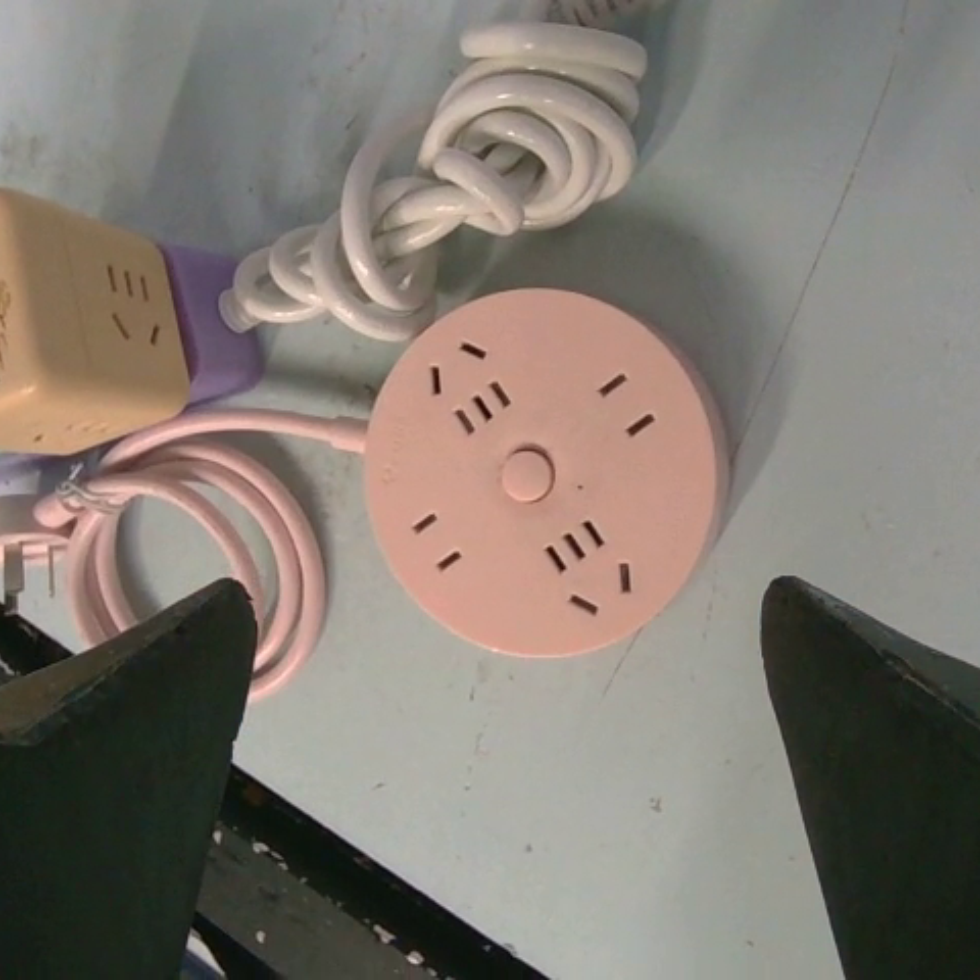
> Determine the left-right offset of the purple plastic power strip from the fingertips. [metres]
0.090 meters left
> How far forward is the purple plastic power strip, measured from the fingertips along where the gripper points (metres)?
0.130 meters
